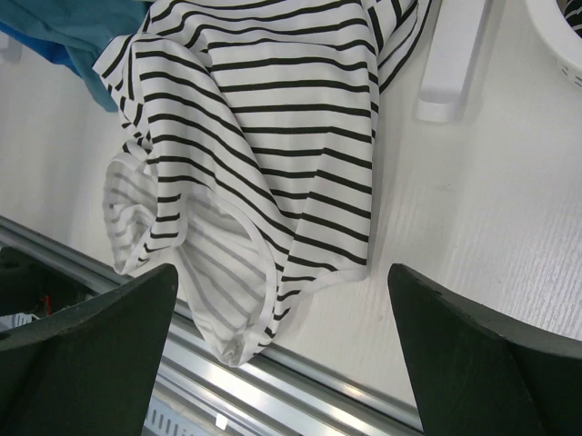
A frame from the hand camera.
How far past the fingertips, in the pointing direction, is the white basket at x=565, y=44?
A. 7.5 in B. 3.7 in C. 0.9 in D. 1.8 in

B

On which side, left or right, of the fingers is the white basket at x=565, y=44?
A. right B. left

A

